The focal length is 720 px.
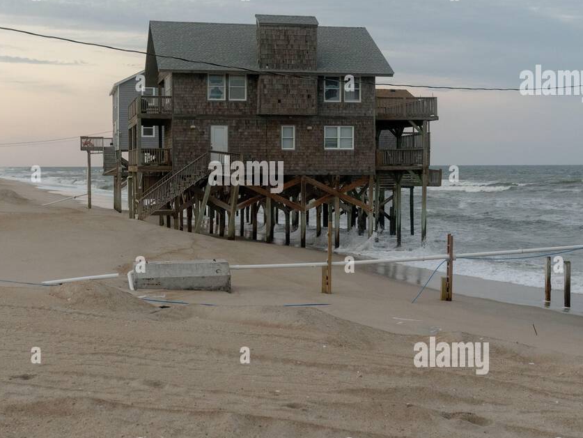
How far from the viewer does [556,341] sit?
14.4 m

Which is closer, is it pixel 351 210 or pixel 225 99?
pixel 225 99

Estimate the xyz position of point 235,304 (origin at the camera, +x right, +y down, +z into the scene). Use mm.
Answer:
(-1047, 1596, 13519)

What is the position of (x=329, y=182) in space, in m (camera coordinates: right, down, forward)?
(1.78, -1.75, 34.53)

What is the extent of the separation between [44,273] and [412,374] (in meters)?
11.3

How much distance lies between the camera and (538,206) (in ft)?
202

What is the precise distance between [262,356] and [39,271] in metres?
10.2

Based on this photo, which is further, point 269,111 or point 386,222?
point 386,222

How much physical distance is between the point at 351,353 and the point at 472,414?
8.10 feet

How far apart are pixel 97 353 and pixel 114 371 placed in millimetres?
812

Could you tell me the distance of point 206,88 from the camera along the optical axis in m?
31.3

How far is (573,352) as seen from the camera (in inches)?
514

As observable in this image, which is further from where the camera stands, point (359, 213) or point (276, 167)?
point (359, 213)

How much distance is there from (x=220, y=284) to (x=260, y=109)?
17213 mm

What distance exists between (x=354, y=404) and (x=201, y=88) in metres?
25.2

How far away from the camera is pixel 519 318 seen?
17.2m

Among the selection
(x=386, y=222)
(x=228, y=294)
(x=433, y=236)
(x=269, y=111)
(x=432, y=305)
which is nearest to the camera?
(x=228, y=294)

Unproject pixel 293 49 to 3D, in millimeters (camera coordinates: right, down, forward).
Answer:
(85, -7473, 31766)

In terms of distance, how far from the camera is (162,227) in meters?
28.5

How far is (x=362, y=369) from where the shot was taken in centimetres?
913

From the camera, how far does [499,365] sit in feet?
33.2

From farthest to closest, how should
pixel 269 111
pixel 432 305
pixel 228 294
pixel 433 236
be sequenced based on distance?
pixel 433 236 → pixel 269 111 → pixel 432 305 → pixel 228 294

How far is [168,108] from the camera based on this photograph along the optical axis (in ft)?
103
